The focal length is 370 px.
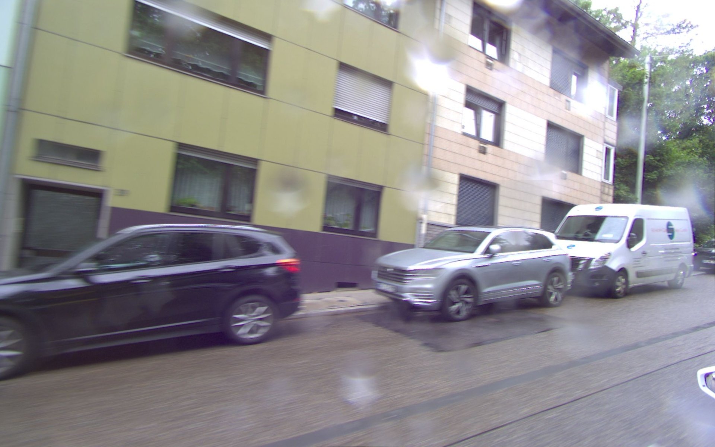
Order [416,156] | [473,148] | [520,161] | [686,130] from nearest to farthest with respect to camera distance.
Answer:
[416,156] < [473,148] < [520,161] < [686,130]

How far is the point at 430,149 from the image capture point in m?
10.7

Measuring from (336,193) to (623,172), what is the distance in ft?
57.4

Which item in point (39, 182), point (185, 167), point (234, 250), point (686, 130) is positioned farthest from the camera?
point (686, 130)

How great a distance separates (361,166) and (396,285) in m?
3.81

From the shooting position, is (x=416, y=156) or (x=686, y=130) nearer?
(x=416, y=156)

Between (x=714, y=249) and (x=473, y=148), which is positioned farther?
(x=714, y=249)

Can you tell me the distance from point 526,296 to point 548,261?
4.78ft

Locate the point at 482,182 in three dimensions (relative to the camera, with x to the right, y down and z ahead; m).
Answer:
(3.98, -1.36, 11.94)

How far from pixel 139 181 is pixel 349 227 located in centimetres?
497

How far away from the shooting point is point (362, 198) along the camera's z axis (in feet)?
33.0

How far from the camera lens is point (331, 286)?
9077 millimetres

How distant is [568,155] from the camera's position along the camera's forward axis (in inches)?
562

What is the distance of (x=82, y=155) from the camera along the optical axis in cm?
674

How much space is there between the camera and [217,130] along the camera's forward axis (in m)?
7.74

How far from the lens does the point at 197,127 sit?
7540 millimetres

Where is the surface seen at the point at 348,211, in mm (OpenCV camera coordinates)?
(-321, -372, 9875)

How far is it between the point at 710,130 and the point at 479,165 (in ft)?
179

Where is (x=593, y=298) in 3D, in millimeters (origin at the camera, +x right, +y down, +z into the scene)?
(5599, 1677, 8806)

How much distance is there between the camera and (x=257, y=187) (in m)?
8.18

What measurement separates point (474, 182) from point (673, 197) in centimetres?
1483

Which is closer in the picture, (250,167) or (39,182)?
(39,182)

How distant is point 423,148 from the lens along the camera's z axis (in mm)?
10448
